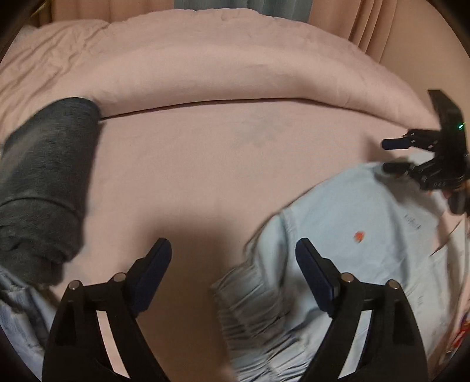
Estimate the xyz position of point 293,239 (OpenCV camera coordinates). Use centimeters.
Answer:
(4.8, 3.8, 14.1)

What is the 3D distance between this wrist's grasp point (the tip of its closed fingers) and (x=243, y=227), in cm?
3.2

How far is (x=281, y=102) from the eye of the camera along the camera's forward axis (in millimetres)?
271

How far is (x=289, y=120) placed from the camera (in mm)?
250

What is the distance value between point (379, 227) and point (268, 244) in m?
0.143

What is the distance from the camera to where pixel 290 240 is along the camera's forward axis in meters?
0.141

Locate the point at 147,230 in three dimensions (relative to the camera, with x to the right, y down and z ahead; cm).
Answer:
(-8.2, 3.5, 15.1)

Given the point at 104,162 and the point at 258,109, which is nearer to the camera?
the point at 104,162

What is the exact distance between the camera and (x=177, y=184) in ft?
0.586

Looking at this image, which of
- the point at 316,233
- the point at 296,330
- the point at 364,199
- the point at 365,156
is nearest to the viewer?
the point at 296,330

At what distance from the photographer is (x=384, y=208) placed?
173mm

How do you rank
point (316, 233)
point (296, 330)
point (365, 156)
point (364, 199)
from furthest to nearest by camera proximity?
point (365, 156) > point (364, 199) > point (316, 233) > point (296, 330)

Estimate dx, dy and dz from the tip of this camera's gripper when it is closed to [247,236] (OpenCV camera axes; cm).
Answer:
(1.1, 0.4, 2.7)

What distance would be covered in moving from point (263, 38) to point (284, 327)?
469mm

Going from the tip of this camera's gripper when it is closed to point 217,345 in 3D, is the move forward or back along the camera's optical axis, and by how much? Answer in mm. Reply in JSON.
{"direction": "back", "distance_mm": 24}

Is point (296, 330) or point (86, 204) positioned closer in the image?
point (296, 330)

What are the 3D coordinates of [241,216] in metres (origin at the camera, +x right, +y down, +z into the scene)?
(0.006, 0.022, 0.167)

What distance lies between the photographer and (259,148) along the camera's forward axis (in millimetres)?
215

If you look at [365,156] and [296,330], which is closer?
[296,330]

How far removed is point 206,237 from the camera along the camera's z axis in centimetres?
15.5

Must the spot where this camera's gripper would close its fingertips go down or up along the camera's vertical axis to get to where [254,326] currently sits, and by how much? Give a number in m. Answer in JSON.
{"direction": "down", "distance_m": 0.068}

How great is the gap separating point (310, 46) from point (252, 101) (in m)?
0.289

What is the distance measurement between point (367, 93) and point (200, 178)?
0.374m

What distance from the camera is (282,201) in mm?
179

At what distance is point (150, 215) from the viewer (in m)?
0.159

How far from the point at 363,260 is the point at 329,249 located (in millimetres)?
47

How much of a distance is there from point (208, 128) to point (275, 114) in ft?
0.351
